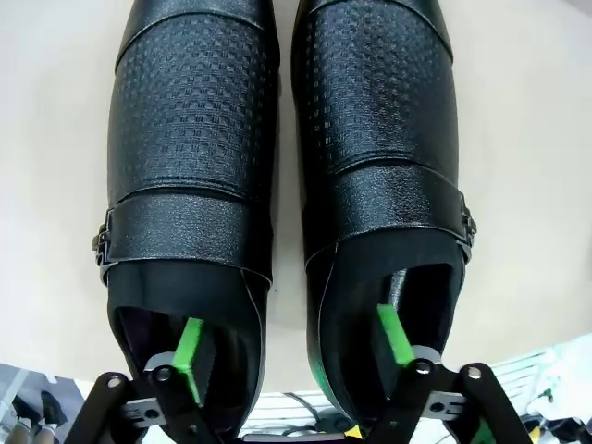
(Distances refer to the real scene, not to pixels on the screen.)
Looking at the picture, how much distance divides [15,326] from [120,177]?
0.784 ft

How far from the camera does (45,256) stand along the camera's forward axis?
0.195 metres

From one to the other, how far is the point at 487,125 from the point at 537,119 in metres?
0.050

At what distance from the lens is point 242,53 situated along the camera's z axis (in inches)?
4.86

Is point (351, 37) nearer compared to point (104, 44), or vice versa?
point (351, 37)

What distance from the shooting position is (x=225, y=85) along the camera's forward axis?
119 mm

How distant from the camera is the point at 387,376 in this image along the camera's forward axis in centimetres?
10.5

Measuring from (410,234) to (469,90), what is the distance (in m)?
0.133

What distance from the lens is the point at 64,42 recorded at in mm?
145

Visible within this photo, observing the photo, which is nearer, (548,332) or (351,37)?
(351,37)

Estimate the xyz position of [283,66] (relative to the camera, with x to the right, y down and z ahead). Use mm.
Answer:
(-6, -86, 166)

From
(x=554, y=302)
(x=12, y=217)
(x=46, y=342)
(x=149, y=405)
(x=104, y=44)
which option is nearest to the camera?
(x=149, y=405)

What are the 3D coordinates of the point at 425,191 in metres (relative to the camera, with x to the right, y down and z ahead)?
(0.046, -0.012, 0.113)

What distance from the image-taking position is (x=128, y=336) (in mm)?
115

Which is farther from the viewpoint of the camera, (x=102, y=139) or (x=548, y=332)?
(x=548, y=332)

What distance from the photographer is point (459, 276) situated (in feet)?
0.392

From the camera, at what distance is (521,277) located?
239mm

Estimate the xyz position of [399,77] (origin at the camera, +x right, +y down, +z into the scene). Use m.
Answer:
(0.042, -0.060, 0.121)

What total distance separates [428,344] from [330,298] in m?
0.051

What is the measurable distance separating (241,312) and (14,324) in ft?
0.868

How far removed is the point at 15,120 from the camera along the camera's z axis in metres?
0.158

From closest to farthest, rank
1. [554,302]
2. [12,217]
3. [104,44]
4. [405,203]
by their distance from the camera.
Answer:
1. [405,203]
2. [104,44]
3. [12,217]
4. [554,302]

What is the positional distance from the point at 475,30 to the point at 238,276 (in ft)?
0.657
